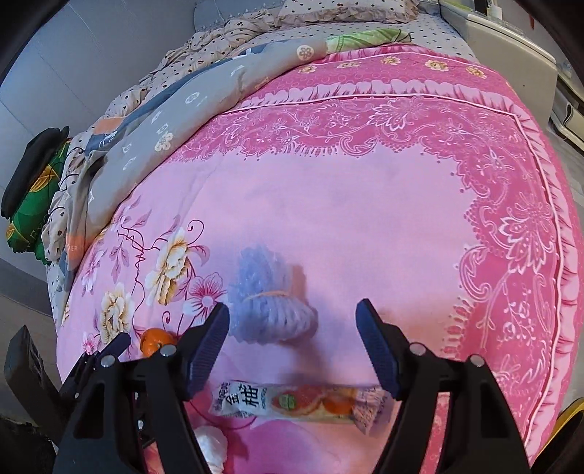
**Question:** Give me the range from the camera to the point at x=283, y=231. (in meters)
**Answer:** 0.211 meters

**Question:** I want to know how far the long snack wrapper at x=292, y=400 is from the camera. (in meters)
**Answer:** 0.125 meters

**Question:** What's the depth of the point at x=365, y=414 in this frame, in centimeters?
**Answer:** 10.7 centimeters

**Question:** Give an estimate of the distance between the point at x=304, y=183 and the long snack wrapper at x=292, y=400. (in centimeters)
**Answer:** 19.7 centimeters

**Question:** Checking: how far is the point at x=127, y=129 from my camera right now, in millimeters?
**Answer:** 542 millimeters

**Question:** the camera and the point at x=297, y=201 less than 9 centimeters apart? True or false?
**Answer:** false

